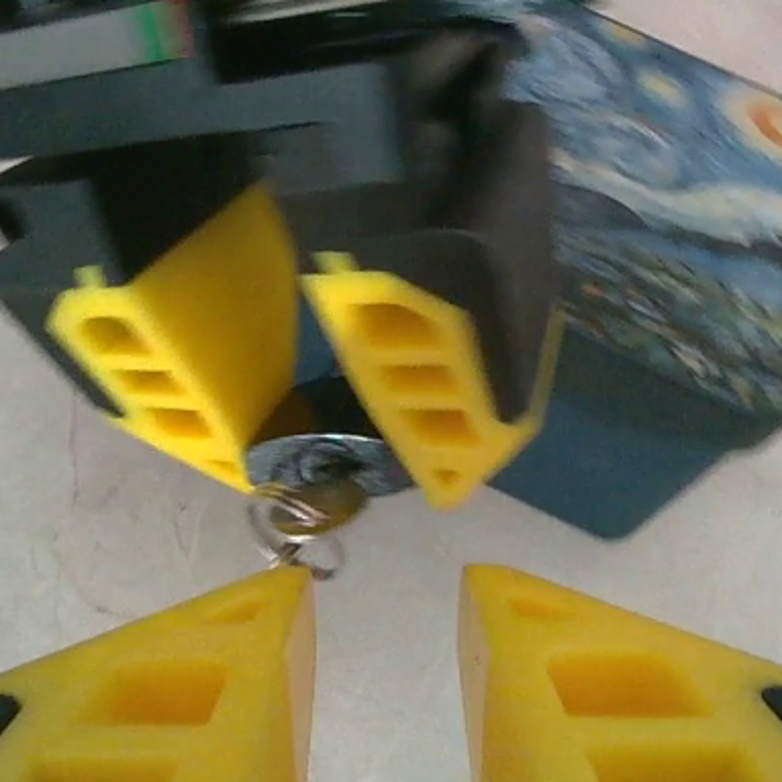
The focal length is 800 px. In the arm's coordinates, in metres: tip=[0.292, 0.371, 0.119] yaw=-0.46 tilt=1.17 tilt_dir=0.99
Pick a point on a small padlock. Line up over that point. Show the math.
Small padlock: at (323, 462)
Spot straight below the gripper: (262, 774)
Gap right in the picture ≈ -0.003 m
Gap up in the picture ≈ 0.033 m
Picture right, in the arm's axes = (cos(yaw), sin(yaw)) = (cos(-0.46), sin(-0.46)) = (0.896, -0.444)
Picture up, in the arm's axes = (-sin(yaw), cos(yaw)) = (0.444, 0.896)
Move = gap right × picture right + gap up × picture up = -0.003 × (0.896, -0.444) + 0.033 × (0.444, 0.896) = (0.012, 0.031) m
New position = tip + move = (0.292, 0.371) + (0.012, 0.031) = (0.304, 0.402) m
Distance to move = √(0.012² + 0.031²) = 0.033 m
Lined up already (within 0.02 m)? 0.033 ≥ 0.02, so no
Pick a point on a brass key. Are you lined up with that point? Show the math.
Brass key: at (313, 509)
Spot straight below the gripper: (262, 774)
Gap right in the picture ≈ -0.003 m
Gap up in the picture ≈ 0.029 m
Picture right, in the arm's axes = (cos(yaw), sin(yaw)) = (cos(-0.46), sin(-0.46)) = (0.896, -0.444)
Picture up, in the arm's axes = (-sin(yaw), cos(yaw)) = (0.444, 0.896)
Move = gap right × picture right + gap up × picture up = -0.003 × (0.896, -0.444) + 0.029 × (0.444, 0.896) = (0.010, 0.027) m
New position = tip + move = (0.292, 0.371) + (0.010, 0.027) = (0.302, 0.398) m
Distance to move = √(0.010² + 0.027²) = 0.029 m
Lined up (within 0.02 m)? 0.029 ≥ 0.02, so no
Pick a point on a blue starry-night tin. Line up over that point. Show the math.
Blue starry-night tin: at (680, 254)
Spot straight below the gripper: (262, 774)
Gap right in the picture ≈ 0.084 m
Gap up in the picture ≈ 0.102 m
Picture right, in the arm's axes = (cos(yaw), sin(yaw)) = (cos(-0.46), sin(-0.46)) = (0.896, -0.444)
Picture up, in the arm's axes = (-sin(yaw), cos(yaw)) = (0.444, 0.896)
Move = gap right × picture right + gap up × picture up = 0.084 × (0.896, -0.444) + 0.102 × (0.444, 0.896) = (0.121, 0.054) m
New position = tip + move = (0.292, 0.371) + (0.121, 0.054) = (0.413, 0.425) m
Distance to move = √(0.121² + 0.054²) = 0.133 m
Lined up already (within 0.02 m)? 0.133 ≥ 0.02, so no
